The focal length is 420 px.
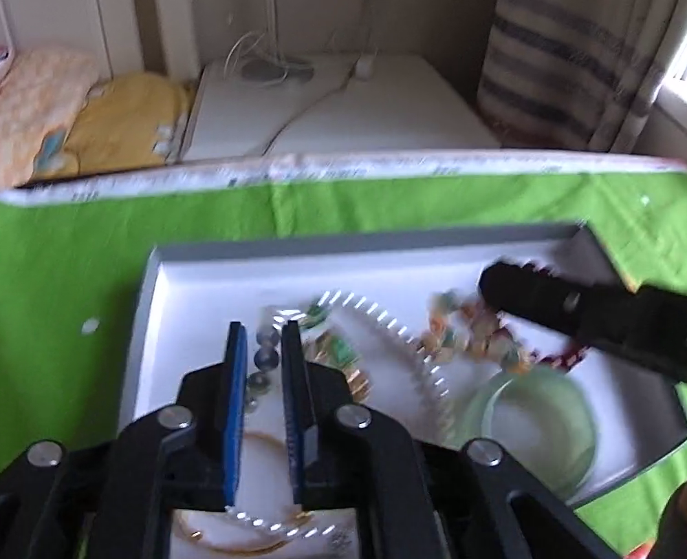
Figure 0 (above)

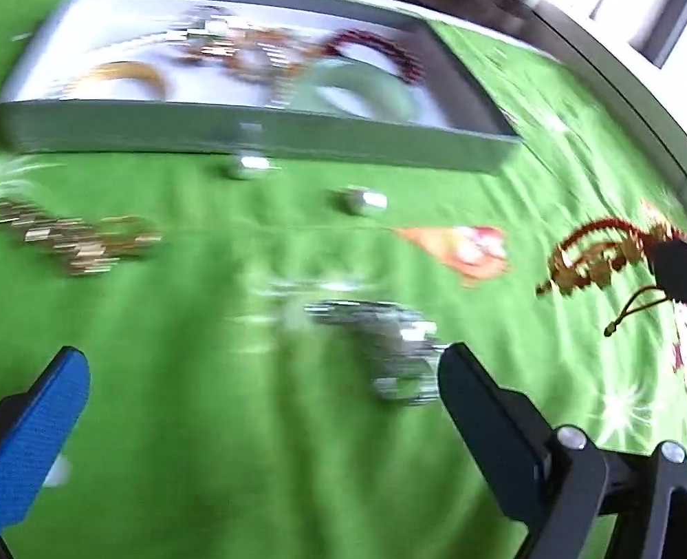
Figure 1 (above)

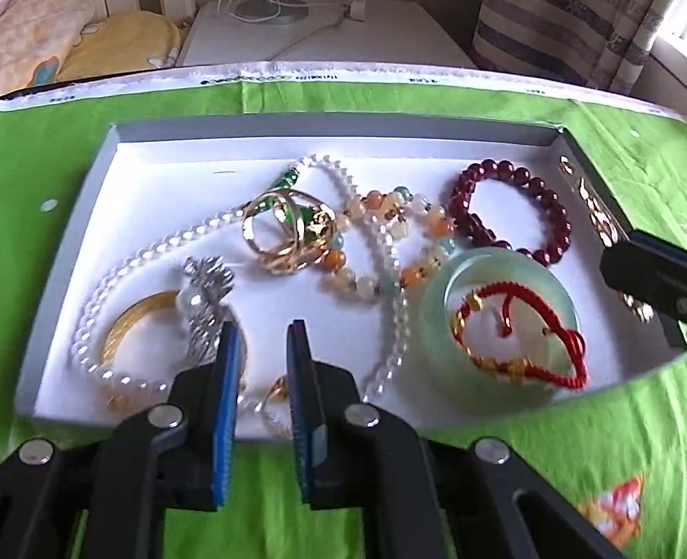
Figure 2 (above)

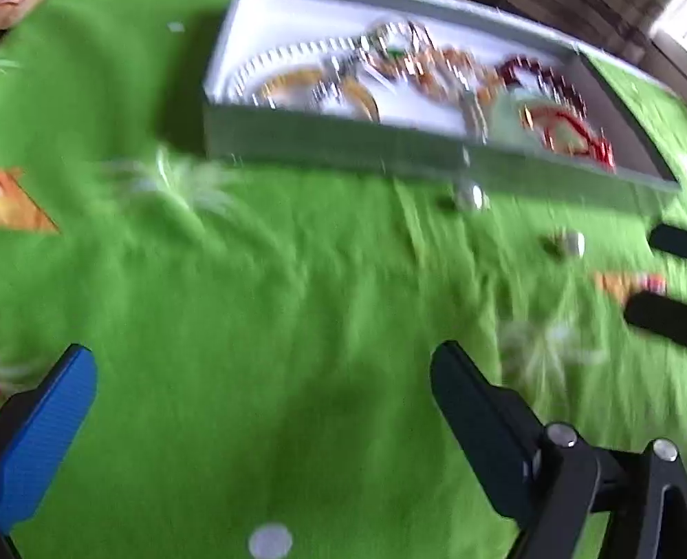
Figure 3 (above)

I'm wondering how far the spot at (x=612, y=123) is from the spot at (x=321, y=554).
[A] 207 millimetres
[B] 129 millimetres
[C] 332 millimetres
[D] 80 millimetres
C
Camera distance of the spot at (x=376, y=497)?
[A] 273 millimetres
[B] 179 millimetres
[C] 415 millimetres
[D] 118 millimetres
D
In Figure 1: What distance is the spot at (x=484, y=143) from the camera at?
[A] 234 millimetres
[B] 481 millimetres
A
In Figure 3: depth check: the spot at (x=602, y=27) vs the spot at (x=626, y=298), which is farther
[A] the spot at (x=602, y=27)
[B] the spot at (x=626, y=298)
A
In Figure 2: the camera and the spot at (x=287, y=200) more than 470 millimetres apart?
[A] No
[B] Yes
A
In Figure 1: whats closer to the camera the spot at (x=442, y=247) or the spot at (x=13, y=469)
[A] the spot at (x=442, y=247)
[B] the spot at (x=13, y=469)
B
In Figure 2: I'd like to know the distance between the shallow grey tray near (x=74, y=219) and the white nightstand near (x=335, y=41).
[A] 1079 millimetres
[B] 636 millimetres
B
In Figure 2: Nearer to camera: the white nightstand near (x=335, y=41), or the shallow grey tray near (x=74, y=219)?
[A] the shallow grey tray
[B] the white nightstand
A
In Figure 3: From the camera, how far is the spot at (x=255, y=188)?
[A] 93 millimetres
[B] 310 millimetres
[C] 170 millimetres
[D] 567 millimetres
C
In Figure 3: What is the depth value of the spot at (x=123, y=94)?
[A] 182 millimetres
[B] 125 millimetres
A
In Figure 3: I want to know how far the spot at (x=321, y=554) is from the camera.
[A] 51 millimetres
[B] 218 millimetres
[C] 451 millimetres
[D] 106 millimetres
D
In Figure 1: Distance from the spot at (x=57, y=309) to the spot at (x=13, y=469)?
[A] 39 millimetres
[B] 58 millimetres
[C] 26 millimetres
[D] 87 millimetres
D
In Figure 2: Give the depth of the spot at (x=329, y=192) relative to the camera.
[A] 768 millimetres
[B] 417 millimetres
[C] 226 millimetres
C
